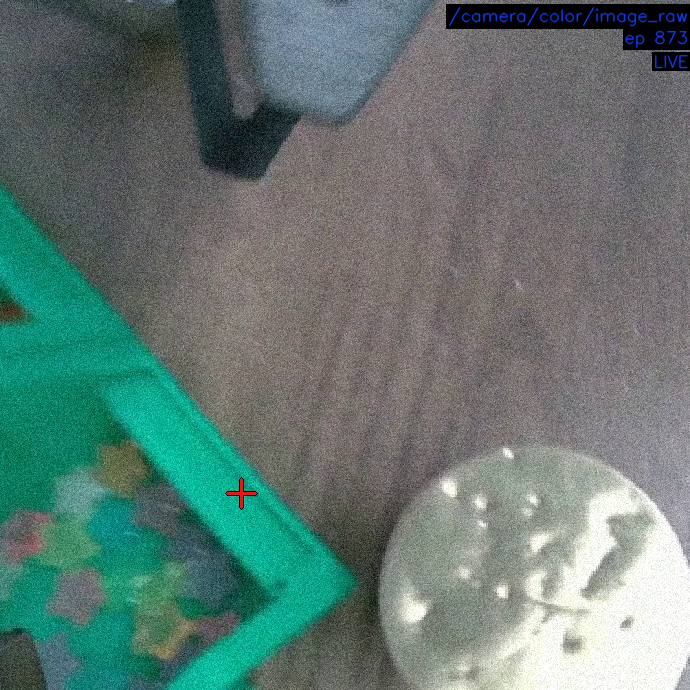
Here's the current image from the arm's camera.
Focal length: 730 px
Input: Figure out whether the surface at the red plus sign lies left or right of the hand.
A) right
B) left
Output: B
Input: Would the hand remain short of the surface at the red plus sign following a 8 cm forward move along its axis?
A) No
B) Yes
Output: B
